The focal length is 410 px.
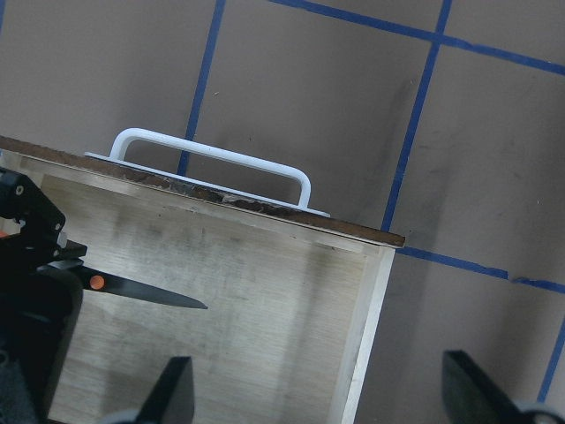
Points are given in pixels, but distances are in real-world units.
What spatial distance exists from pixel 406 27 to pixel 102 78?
13.46 inches

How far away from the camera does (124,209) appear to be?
365mm

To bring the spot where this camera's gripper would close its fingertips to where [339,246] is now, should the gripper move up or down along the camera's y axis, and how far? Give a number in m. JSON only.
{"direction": "up", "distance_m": 0.030}

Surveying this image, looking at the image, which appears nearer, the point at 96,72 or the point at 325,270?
the point at 325,270

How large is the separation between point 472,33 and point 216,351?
0.42m

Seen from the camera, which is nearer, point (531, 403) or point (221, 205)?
point (221, 205)

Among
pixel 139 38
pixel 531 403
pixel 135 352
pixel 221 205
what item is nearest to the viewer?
pixel 221 205

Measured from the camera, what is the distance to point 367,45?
452 millimetres

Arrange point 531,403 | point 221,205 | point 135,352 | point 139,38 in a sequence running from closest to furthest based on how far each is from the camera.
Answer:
point 221,205
point 135,352
point 139,38
point 531,403

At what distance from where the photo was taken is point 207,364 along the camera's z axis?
0.36m

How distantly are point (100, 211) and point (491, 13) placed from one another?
454 millimetres

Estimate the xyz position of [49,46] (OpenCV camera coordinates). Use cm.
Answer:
(-26.2, -18.7, 45.7)

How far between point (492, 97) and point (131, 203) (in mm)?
397

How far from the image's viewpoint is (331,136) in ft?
1.51

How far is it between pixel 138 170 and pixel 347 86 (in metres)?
0.26

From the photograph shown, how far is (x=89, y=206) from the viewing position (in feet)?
1.20

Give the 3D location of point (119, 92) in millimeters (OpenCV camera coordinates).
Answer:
(-184, -137, 461)

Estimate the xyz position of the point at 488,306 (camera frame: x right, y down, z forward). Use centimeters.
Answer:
(23.9, 10.9, 47.7)

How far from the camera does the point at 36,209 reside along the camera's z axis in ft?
0.76

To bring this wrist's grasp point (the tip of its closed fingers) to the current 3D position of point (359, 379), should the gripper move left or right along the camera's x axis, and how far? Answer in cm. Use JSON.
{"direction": "right", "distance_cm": 4.7}

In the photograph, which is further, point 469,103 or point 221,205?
point 469,103

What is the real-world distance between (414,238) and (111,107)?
37.5 cm

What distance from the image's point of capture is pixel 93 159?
300 millimetres

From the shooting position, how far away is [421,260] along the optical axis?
47.3 cm

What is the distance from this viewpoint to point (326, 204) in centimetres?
46.9

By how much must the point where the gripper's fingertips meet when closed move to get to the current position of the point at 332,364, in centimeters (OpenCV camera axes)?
(3.1, 7.6, 20.3)

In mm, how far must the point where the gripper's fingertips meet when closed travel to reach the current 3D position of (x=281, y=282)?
206
